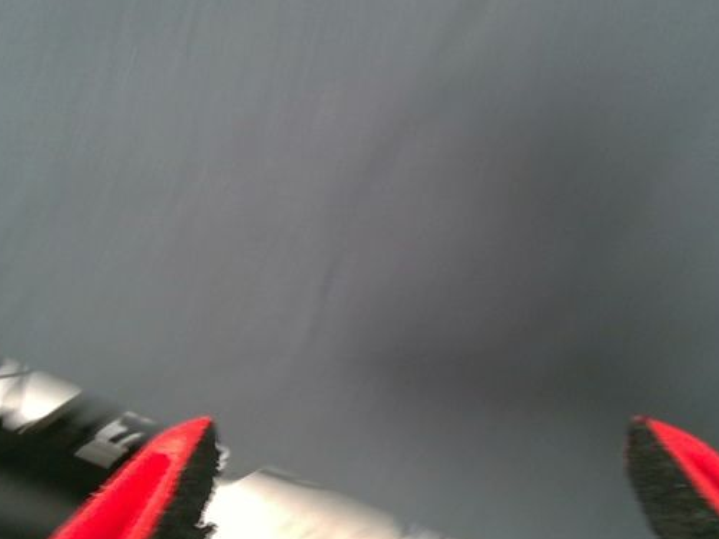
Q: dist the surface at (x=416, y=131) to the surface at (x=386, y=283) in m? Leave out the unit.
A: 0.052
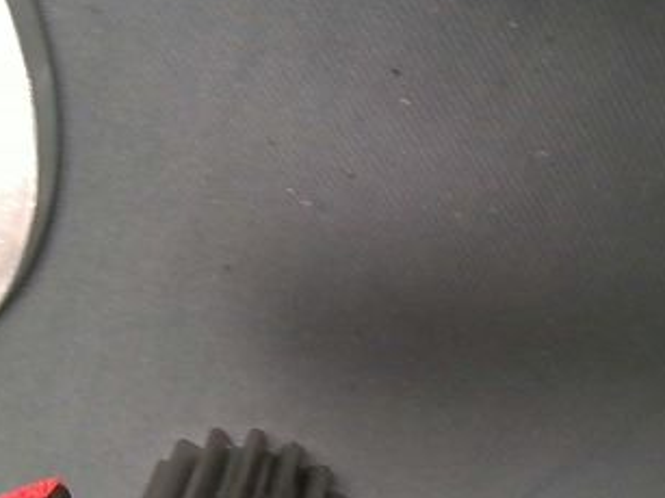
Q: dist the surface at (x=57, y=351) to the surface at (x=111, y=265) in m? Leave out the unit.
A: 0.025
